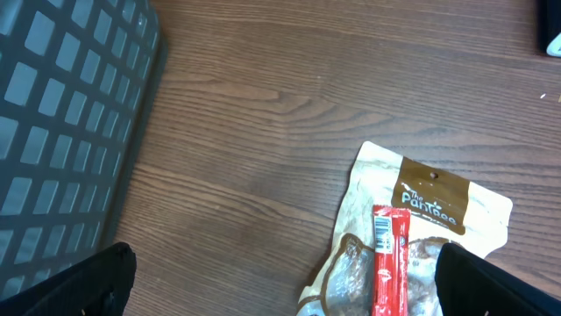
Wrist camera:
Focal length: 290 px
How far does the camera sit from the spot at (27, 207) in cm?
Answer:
20.2
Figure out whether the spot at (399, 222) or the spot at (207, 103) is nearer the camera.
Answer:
spot at (399, 222)
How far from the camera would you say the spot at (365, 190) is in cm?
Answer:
28.9
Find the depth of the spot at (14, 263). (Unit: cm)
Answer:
20.2
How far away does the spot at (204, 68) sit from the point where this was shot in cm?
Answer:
35.6
